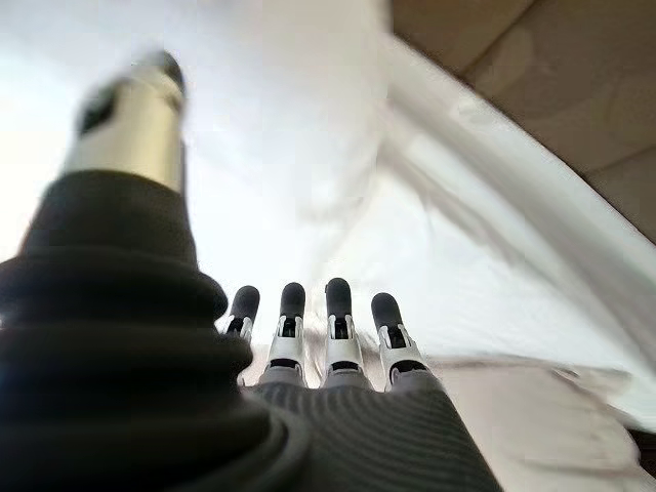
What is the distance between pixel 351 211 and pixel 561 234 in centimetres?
23.5

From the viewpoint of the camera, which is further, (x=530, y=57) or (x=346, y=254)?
(x=346, y=254)

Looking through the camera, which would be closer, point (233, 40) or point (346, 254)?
point (233, 40)

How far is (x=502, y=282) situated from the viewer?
0.37 m

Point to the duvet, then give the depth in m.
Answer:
(338, 155), 0.342 m

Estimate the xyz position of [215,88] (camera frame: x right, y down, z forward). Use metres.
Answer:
(-0.095, -0.142, 0.334)

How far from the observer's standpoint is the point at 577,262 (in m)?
0.37

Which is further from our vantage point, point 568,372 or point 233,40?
point 568,372

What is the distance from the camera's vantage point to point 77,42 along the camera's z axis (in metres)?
0.28

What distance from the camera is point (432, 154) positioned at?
34.8 centimetres

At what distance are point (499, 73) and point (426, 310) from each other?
1.107 ft

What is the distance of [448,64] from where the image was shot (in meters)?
0.36

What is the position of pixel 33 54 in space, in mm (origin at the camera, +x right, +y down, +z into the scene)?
(-260, -162, 309)

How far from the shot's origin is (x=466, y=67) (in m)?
0.36

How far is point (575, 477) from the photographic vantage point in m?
0.47

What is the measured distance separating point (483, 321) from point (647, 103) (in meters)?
0.30

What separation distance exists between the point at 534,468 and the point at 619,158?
46.4 cm

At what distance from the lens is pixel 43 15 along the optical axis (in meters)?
0.28
